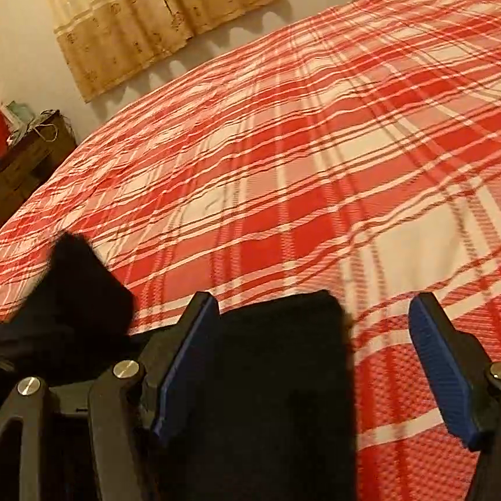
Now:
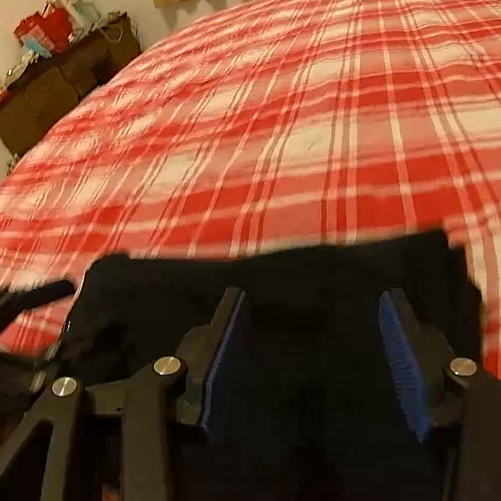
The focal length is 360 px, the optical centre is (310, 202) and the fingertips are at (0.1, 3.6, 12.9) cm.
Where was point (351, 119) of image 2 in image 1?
[242, 175]
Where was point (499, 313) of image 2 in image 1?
[367, 323]
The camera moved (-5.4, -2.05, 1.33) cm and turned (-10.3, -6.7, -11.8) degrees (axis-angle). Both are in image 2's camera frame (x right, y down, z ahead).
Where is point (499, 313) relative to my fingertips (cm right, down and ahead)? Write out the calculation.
Same point in image 1: (367, 323)
Lens distortion: too large to triangulate
Depth by eye ≈ 15.0 cm
Right of the camera ≈ 9.1 cm
Down from the camera ≈ 5.3 cm
Offset = (right, down, depth) − fingertips = (9.1, 5.3, 15.0) − (0.1, 3.6, 12.9) = (9.0, 1.7, 2.1) cm
Between the fingers? no
